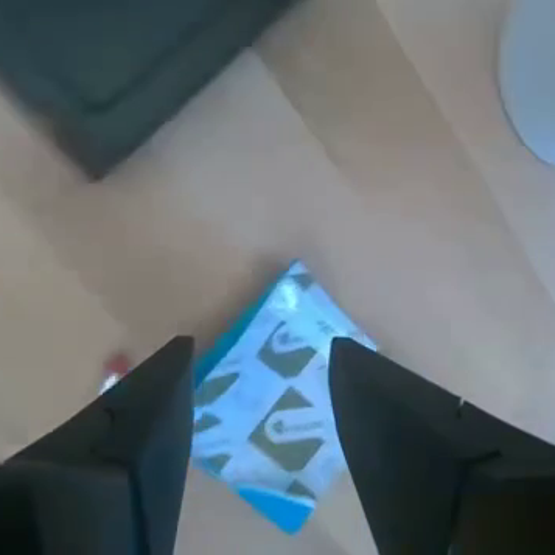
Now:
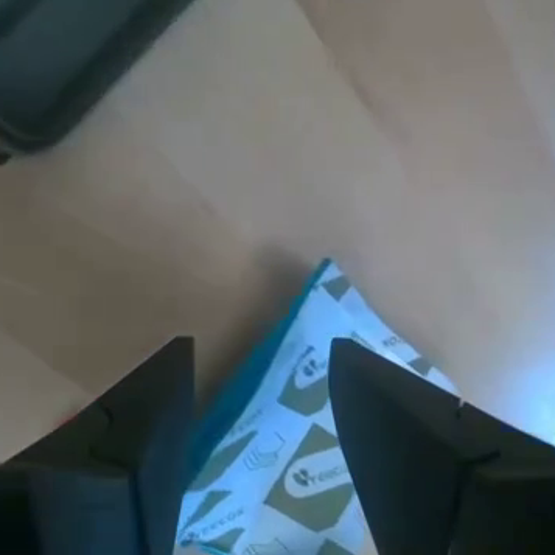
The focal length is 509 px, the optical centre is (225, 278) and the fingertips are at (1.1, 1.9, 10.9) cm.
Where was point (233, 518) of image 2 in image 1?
[222, 445]
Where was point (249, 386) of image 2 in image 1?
[233, 337]
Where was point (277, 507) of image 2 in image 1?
[258, 445]
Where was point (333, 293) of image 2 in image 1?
[300, 284]
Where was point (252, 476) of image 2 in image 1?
[238, 414]
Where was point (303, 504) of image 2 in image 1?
[279, 449]
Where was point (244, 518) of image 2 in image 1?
[231, 448]
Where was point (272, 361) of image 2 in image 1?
[247, 321]
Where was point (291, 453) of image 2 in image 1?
[270, 405]
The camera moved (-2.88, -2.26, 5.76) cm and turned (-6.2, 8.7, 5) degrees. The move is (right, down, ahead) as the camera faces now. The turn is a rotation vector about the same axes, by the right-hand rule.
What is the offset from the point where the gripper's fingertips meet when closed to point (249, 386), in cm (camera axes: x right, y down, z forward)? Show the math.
Same point in image 1: (233, 337)
Lens distortion: small
With the camera's turn undone = (233, 337) rotated by (6.2, -8.7, -5) degrees = (158, 284)
Disparity in y = 284 - 386 = -102 px
Pixels from centre = 284 - 278 = 6 px
Depth = (focal length × move down - pixels from centre × move ahead) / disparity = (509 × (-2.26) - 6 × 5.76) / (-102) = (-1150.34 - 34.56) / (-102) = -1184.9 / (-102) = 11.6 cm
Right of the camera = (x - centre x) × depth / focal length = (249 - 225) × 11.6 / 509 = 0.5 cm
Down from the camera = (y - centre y) × depth / focal length = (386 - 278) × 11.6 / 509 = 2.5 cm
Offset = (right, down, depth) - fingertips = (0.5, 2.5, 11.6) - (1.1, 1.9, 10.9) = (-0.6, 0.6, 0.7) cm
Between the fingers? yes
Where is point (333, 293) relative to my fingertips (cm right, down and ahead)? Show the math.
Same point in image 1: (300, 284)
Lens distortion: small
With the camera's turn undone = (300, 284) rotated by (6.2, -8.7, -5) degrees = (220, 226)
Disparity in x = 220 - 333 = -113 px
Pixels from centre = 220 - 225 = -5 px
Depth = (focal length × move right - pixels from centre × move ahead) / disparity = (509 × (-2.88) - (-5) × 5.76) / (-113) = (-1465.92 - (-28.8)) / (-113) = -1437.12 / (-113) = 12.7 cm
Right of the camera = (x - centre x) × depth / focal length = (333 - 225) × 12.7 / 509 = 2.7 cm
Down from the camera = (y - centre y) × depth / focal length = (293 - 278) × 12.7 / 509 = 0.4 cm
Offset = (right, down, depth) - fingertips = (2.7, 0.4, 12.7) - (1.1, 1.9, 10.9) = (1.6, -1.5, 1.8) cm
Between the fingers? no
